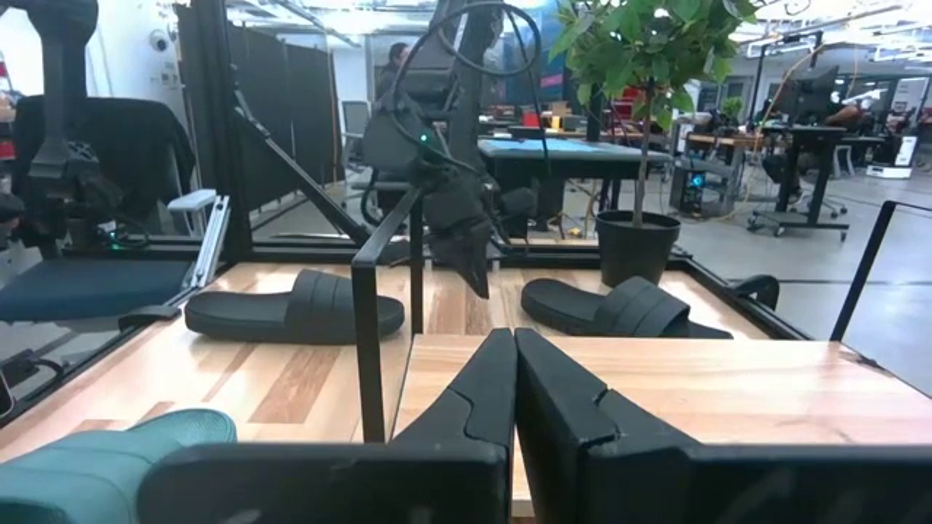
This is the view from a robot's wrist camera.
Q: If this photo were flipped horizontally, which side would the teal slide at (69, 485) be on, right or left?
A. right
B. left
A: A
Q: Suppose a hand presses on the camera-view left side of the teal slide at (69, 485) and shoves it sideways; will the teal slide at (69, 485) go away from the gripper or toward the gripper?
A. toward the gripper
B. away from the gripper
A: A
